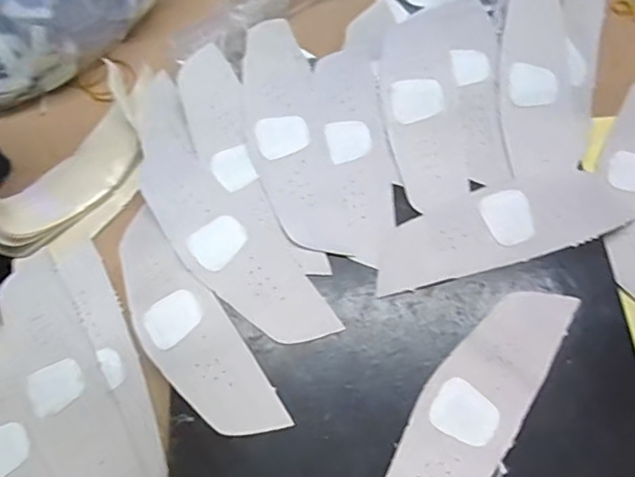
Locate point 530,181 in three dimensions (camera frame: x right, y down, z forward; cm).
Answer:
(15.2, -4.1, 37.4)

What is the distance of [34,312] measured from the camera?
0.380m

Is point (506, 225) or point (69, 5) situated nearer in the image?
point (506, 225)

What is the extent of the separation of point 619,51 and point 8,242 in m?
0.506

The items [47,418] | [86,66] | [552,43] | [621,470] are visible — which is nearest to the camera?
[621,470]

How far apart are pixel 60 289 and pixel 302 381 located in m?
0.194

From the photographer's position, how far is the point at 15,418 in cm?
35.6

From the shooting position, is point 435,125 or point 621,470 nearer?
point 621,470

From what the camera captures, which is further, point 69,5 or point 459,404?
point 69,5

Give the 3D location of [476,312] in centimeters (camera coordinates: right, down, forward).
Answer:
(10.5, 4.9, 34.5)

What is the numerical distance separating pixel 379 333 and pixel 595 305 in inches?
5.59

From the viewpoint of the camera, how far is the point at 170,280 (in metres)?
0.364

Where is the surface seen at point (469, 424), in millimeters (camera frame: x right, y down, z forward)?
(93, 113, 320)

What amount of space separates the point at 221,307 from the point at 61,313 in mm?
122

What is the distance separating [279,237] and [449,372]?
14.4 centimetres

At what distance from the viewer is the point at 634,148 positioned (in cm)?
40.2

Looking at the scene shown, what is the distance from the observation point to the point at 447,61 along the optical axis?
395mm

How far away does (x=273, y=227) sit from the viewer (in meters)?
0.371

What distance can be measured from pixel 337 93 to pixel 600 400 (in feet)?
0.901

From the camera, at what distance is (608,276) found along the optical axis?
1.170 ft

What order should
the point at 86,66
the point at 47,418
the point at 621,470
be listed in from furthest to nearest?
the point at 86,66
the point at 47,418
the point at 621,470

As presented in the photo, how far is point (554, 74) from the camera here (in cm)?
39.7

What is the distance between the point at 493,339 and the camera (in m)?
0.338
